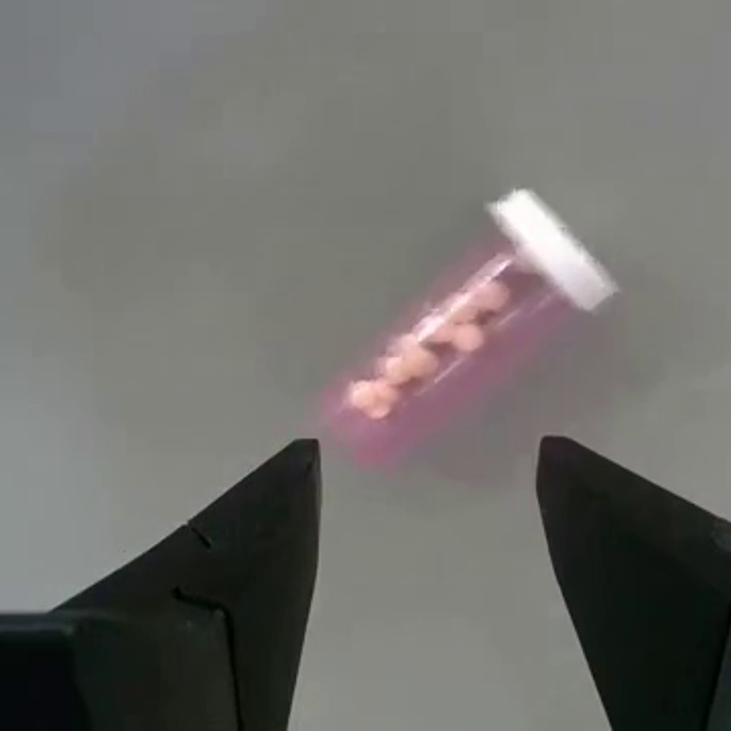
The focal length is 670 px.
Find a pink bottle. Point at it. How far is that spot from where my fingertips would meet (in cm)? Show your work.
Where the fingertips would meet: pixel (445, 475), depth ≈ 10.9 cm
Pink bottle: pixel (528, 281), depth ≈ 15.0 cm
Ahead = object depth - fingertip depth = 15.0 - 10.9 = 4.1 cm
Right of the fingertips ≈ 2.3 cm
Down from the fingertips ≈ -3.7 cm
Straight-line distance = √(ahead² + right² + down²) = √(4.1² + 2.3² + (-3.7)²) = 6.0 cm
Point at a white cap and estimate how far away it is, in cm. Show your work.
Position in the image: (541, 236)
Opposite edges: (505, 197), (600, 303)
Span in the image = √((600 - 505)² + (303 - 197)²) = 142 px
Actual span ≈ 3.2 cm
Distance = focal length · actual span / span in the image = 670 · 3.2 / 142 = 15.1 cm
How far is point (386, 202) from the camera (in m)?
0.150
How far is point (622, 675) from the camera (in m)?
0.083
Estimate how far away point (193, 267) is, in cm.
16.4
